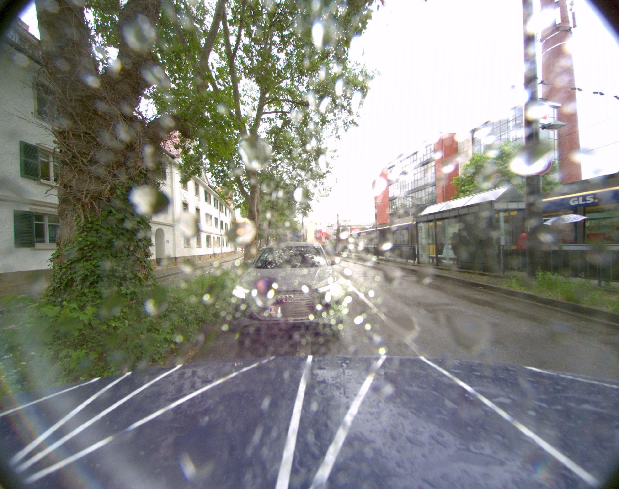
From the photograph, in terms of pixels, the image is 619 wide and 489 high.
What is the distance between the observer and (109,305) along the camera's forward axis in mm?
2873

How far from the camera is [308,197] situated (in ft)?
70.9

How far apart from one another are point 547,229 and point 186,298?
457 inches

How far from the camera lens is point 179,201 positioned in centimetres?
2106

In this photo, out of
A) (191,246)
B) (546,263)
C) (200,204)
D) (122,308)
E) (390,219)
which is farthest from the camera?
(390,219)

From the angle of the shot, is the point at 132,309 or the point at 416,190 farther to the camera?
the point at 416,190

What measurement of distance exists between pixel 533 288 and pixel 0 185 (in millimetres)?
18462

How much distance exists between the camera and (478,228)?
8.17m

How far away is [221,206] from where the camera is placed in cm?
3645

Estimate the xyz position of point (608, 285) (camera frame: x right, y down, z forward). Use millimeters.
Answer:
(6959, 892, 5081)

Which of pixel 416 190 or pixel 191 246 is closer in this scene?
pixel 191 246

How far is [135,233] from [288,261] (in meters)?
3.74

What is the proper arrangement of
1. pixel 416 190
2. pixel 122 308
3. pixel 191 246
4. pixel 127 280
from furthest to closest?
pixel 416 190, pixel 191 246, pixel 127 280, pixel 122 308

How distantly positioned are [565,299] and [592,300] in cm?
69

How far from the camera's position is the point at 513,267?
7.00m

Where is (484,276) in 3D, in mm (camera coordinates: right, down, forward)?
(6368, 1084, 7952)

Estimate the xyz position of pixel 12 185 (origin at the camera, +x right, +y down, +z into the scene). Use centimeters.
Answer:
(-1207, -247, 879)

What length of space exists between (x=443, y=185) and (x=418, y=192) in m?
7.79

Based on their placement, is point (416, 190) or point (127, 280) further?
point (416, 190)

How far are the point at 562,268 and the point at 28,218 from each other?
19.1 meters

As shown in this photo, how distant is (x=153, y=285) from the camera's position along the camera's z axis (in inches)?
141

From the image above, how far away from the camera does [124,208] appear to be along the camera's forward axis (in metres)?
3.13

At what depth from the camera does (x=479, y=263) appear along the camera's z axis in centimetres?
821
